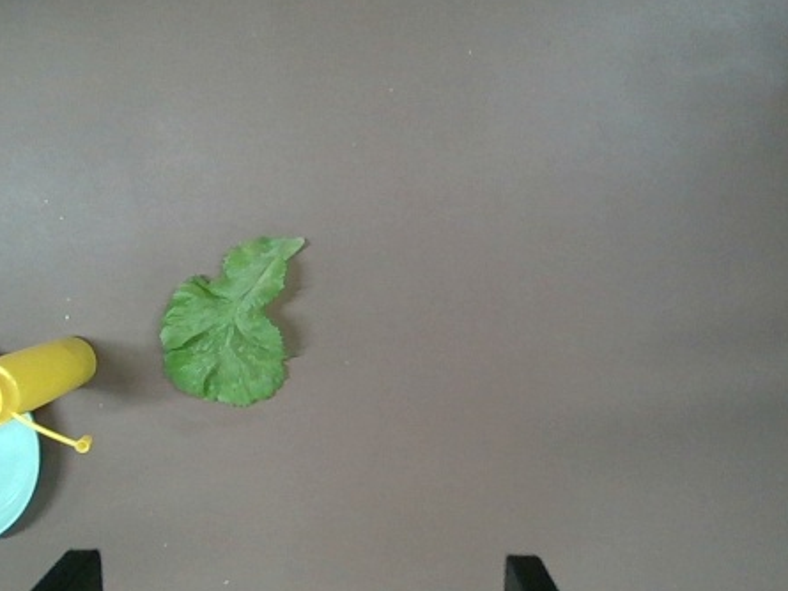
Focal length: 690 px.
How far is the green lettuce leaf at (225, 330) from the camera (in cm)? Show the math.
Actual size ≈ 13.8 cm
Edge pixels: (216, 399), (238, 246)
Size in pixels = √((238 - 216)² + (399 - 246)²) = 155 px
Distance from the camera = focal length · actual size / size in pixels = 690 · 13.8 / 155 = 61.4 cm
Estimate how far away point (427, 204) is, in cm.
59.2
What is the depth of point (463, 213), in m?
0.592
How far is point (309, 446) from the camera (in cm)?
62.7
